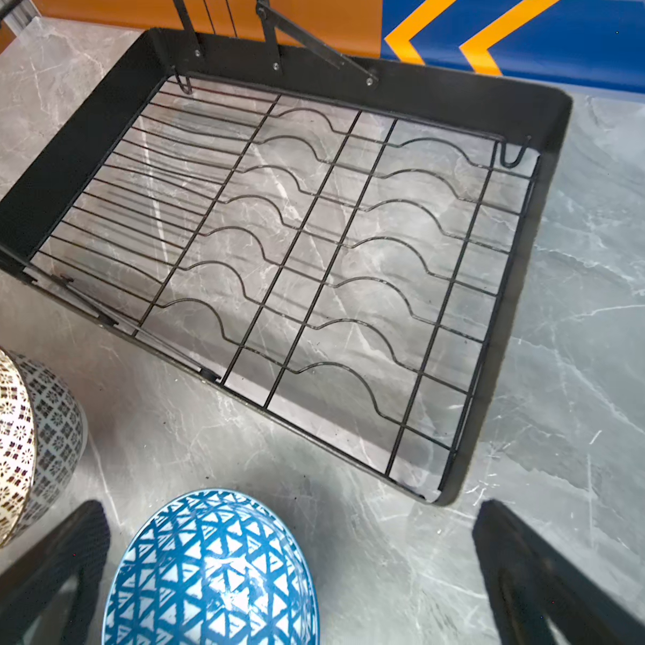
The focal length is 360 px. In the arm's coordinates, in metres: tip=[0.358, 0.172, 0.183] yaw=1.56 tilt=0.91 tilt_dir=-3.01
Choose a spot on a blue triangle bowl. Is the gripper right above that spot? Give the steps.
Blue triangle bowl: pixel (213, 570)
Spot straight below the gripper: (337, 501)
Offset right in the picture ≈ -0.081 m
Offset up in the picture ≈ -0.038 m
Picture right, in the arm's axes = (cos(yaw), sin(yaw)) = (cos(1.56), sin(1.56)) = (0.011, 1.000)
Picture up, in the arm's axes = (-sin(yaw), cos(yaw)) = (-1.000, 0.011)
Move = offset right × picture right + offset up × picture up = -0.081 × (0.011, 1.000) + (-0.038) × (-1.000, 0.011) = (0.037, -0.081) m
Goal = tip + move = (0.358, 0.172) + (0.037, -0.081) = (0.395, 0.091) m
Distance to move = √(0.037² + (-0.081)²) = 0.089 m
Lined up (within 0.02 m)? 0.089 ≥ 0.02, so no
